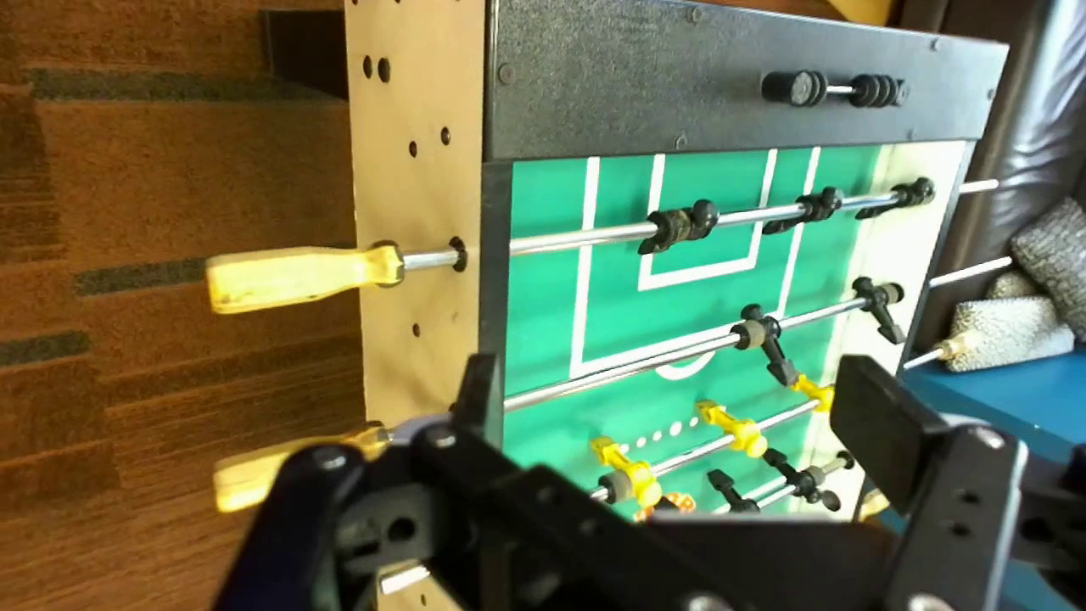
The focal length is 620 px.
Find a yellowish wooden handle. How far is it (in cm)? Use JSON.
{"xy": [261, 278], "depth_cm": 40.7}
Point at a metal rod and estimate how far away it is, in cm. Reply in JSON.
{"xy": [1001, 264], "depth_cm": 215.1}
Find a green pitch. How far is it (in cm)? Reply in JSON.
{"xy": [605, 302], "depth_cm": 72.2}
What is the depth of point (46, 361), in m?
1.22
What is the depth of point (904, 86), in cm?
63.8
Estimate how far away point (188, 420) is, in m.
1.42
